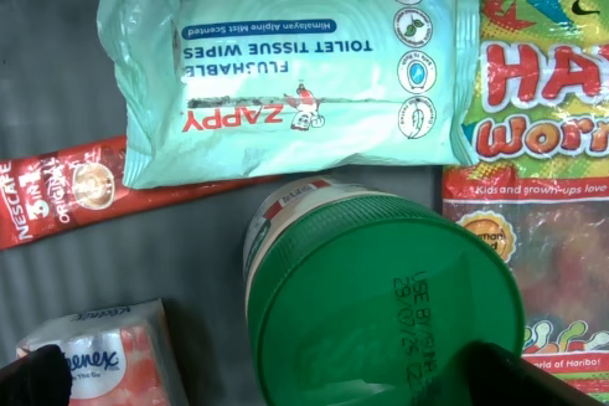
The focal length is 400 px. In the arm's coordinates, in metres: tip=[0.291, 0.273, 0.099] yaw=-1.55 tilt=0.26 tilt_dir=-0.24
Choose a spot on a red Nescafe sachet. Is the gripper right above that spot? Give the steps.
Red Nescafe sachet: at (36, 198)
Going straight down, the gripper lands at: (267, 367)
Error right in the picture ≈ -0.087 m
Error up in the picture ≈ 0.031 m
Picture right, in the arm's axes = (cos(yaw), sin(yaw)) = (cos(-1.55), sin(-1.55)) = (0.021, -1.000)
Picture up, in the arm's axes = (-sin(yaw), cos(yaw)) = (1.000, 0.021)
Move = error right × picture right + error up × picture up = -0.087 × (0.021, -1.000) + 0.031 × (1.000, 0.021) = (0.029, 0.088) m
Target = tip + move = (0.291, 0.273) + (0.029, 0.088) = (0.320, 0.361) m
Distance to move = √(0.029² + 0.088²) = 0.093 m
Lined up (within 0.02 m)? 0.093 ≥ 0.02, so no
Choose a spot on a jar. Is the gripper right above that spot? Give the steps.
Jar: at (382, 324)
Going straight down, the gripper lands at: (267, 367)
Error right in the picture ≈ 0.024 m
Error up in the picture ≈ 0.013 m
Picture right, in the arm's axes = (cos(yaw), sin(yaw)) = (cos(-1.55), sin(-1.55)) = (0.021, -1.000)
Picture up, in the arm's axes = (-sin(yaw), cos(yaw)) = (1.000, 0.021)
Move = error right × picture right + error up × picture up = 0.024 × (0.021, -1.000) + 0.013 × (1.000, 0.021) = (0.014, -0.024) m
Target = tip + move = (0.291, 0.273) + (0.014, -0.024) = (0.305, 0.249) m
Distance to move = √(0.014² + (-0.024)²) = 0.028 m
Lined up (within 0.02 m)? 0.028 ≥ 0.02, so no
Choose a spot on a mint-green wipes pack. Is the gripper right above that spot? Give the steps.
Mint-green wipes pack: at (295, 86)
Going straight down, the gripper lands at: (267, 367)
Error right in the picture ≈ 0.011 m
Error up in the picture ≈ 0.071 m
Picture right, in the arm's axes = (cos(yaw), sin(yaw)) = (cos(-1.55), sin(-1.55)) = (0.021, -1.000)
Picture up, in the arm's axes = (-sin(yaw), cos(yaw)) = (1.000, 0.021)
Move = error right × picture right + error up × picture up = 0.011 × (0.021, -1.000) + 0.071 × (1.000, 0.021) = (0.071, -0.010) m
Target = tip + move = (0.291, 0.273) + (0.071, -0.010) = (0.362, 0.263) m
Distance to move = √(0.071² + (-0.010)²) = 0.072 m
Lined up (within 0.02 m)? 0.072 ≥ 0.02, so no
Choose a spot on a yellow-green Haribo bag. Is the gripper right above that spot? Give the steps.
Yellow-green Haribo bag: at (568, 148)
Going straight down, the gripper lands at: (267, 367)
Error right in the picture ≈ 0.114 m
Error up in the picture ≈ 0.052 m
Picture right, in the arm's axes = (cos(yaw), sin(yaw)) = (cos(-1.55), sin(-1.55)) = (0.021, -1.000)
Picture up, in the arm's axes = (-sin(yaw), cos(yaw)) = (1.000, 0.021)
Move = error right × picture right + error up × picture up = 0.114 × (0.021, -1.000) + 0.052 × (1.000, 0.021) = (0.054, -0.113) m
Target = tip + move = (0.291, 0.273) + (0.054, -0.113) = (0.345, 0.160) m
Distance to move = √(0.054² + (-0.113)²) = 0.125 m
Lined up (within 0.02 m)? 0.125 ≥ 0.02, so no
